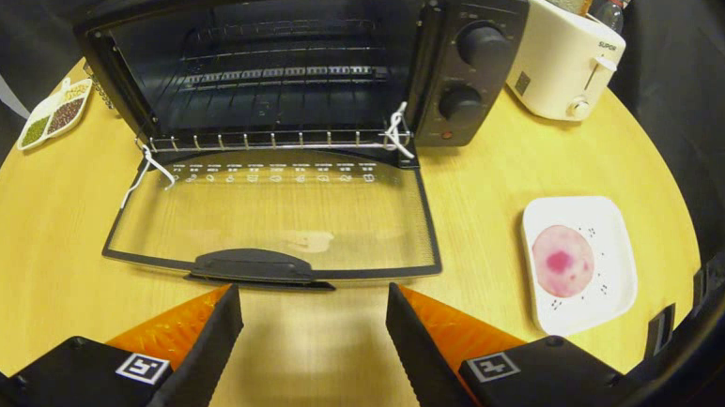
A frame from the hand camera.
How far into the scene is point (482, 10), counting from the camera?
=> 14.7 centimetres
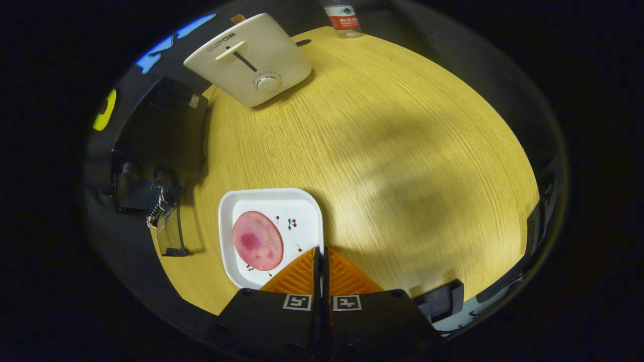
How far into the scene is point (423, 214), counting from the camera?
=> 11.6 centimetres
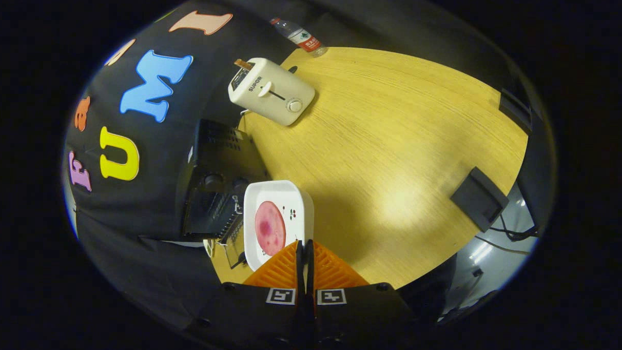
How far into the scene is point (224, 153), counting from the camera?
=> 34.1 centimetres
